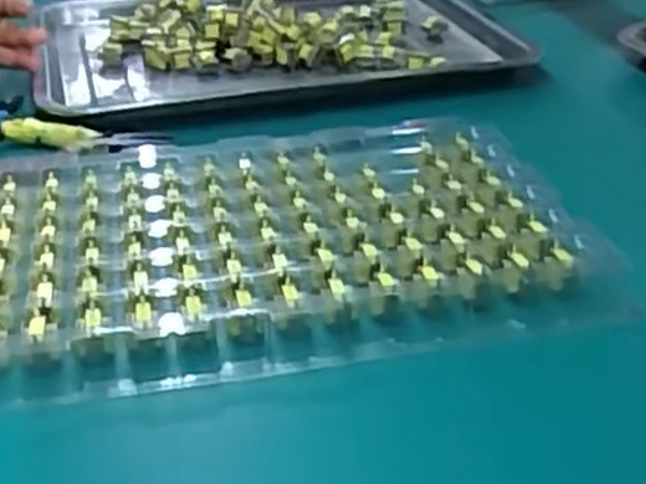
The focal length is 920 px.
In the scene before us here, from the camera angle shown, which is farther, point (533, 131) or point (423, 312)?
point (533, 131)

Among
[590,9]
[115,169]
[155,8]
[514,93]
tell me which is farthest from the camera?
[590,9]

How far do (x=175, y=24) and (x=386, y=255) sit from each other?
0.388 m

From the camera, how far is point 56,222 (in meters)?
0.480

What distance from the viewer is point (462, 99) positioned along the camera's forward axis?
0.677 meters

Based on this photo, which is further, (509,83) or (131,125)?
(509,83)

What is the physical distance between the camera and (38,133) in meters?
0.599

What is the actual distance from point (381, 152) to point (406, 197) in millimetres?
56

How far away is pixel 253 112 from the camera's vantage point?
64.3 cm

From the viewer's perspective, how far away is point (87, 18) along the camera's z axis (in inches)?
32.45

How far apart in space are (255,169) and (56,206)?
0.367ft

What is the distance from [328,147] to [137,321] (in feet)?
0.640

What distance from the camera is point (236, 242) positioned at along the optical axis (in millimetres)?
463

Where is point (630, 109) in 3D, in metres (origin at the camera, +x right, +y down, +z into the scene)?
(0.213, -0.092, 0.640)

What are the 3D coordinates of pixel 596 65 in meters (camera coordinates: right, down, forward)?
(0.214, -0.138, 0.722)

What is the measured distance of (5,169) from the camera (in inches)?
20.60

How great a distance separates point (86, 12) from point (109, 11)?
2.2 cm

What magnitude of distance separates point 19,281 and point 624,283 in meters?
0.283

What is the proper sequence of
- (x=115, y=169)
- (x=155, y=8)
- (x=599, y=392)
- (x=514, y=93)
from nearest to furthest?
(x=599, y=392), (x=115, y=169), (x=514, y=93), (x=155, y=8)

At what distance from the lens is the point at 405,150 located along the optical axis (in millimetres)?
542

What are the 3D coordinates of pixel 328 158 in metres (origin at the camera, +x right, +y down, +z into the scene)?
(0.003, -0.050, 0.546)

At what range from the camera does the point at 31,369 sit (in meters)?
0.401

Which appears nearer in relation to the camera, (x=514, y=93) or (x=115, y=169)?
(x=115, y=169)
